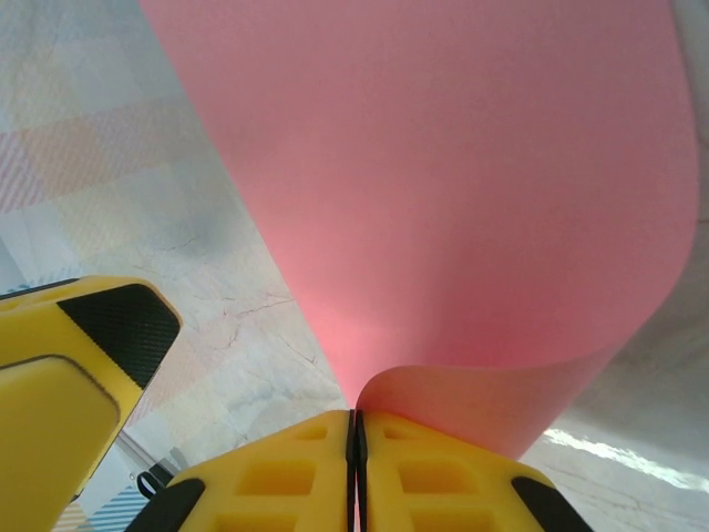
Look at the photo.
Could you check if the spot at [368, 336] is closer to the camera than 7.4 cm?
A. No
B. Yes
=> A
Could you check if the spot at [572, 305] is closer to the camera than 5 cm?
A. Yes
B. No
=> B
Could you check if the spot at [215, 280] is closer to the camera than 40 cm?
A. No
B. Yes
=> B
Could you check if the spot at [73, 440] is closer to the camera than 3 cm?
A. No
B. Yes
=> A
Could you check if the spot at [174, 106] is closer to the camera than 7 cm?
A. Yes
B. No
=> B
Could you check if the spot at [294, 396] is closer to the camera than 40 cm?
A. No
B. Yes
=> B
